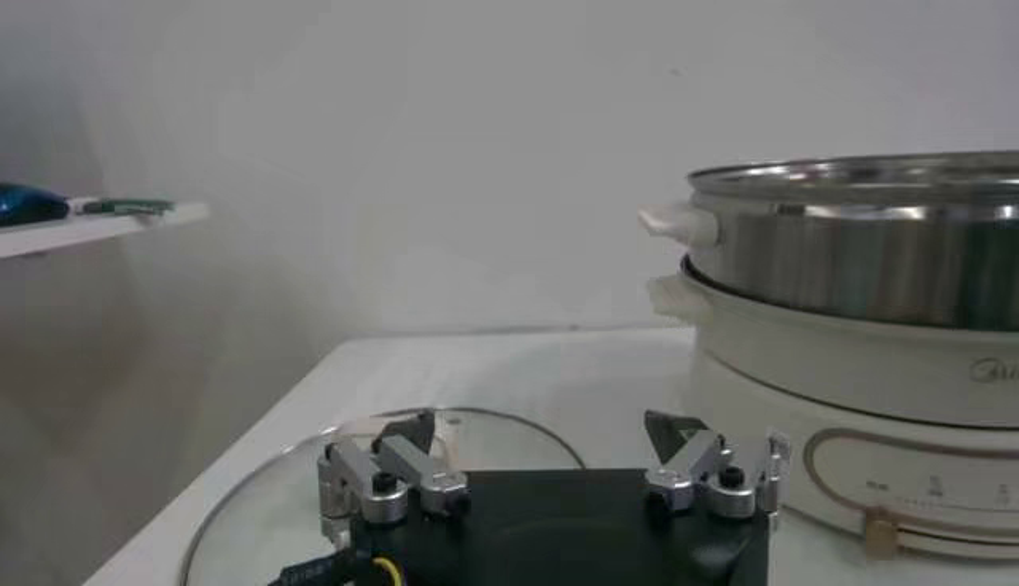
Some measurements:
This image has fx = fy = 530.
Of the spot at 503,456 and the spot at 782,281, the spot at 782,281 is higher.
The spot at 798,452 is 56 millimetres above the table.
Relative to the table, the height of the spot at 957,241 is 191 millimetres.
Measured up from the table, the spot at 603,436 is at 0 millimetres.
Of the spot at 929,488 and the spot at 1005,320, the spot at 1005,320 is higher.
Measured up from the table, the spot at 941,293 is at 165 millimetres.
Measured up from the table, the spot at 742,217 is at 198 millimetres.
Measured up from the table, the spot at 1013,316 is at 154 millimetres.
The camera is 246 millimetres above the table.
